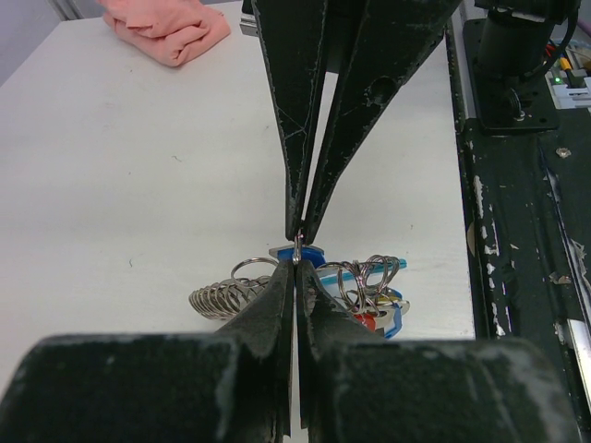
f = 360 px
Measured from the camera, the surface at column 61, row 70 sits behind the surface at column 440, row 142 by 22.2 centimetres.
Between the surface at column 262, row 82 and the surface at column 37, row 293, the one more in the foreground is the surface at column 37, row 293.
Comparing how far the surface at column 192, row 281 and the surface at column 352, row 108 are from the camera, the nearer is the surface at column 352, row 108.
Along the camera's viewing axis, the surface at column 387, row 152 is 36.9 centimetres out.
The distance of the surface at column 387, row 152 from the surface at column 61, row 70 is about 55.9 centimetres.
